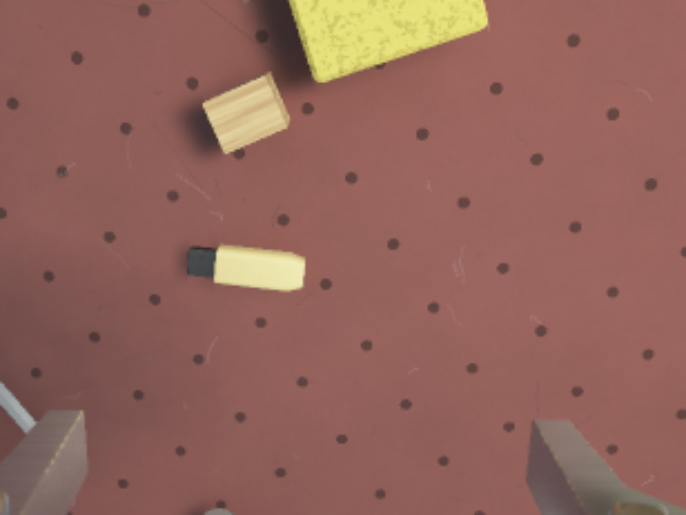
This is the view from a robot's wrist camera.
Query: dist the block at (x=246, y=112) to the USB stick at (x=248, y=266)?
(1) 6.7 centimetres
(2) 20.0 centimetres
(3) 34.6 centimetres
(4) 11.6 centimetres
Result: 1
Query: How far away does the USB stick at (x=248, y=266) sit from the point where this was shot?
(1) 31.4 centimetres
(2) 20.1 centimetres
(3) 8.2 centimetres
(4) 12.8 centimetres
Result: 1
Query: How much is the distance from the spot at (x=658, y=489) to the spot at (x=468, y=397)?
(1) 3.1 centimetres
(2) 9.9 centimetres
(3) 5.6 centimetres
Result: 2
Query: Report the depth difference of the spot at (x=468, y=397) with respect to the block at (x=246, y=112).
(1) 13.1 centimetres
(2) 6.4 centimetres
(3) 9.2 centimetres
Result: 2
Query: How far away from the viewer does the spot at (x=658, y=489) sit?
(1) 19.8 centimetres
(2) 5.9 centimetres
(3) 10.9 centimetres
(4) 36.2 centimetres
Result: 4
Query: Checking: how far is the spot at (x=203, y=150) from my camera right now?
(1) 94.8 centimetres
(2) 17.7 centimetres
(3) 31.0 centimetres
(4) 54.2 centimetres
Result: 3
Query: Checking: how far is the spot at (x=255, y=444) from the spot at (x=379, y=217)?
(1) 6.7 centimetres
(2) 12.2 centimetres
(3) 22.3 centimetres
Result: 2
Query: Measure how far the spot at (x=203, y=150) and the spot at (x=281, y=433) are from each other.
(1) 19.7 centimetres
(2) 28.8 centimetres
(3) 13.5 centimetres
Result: 3
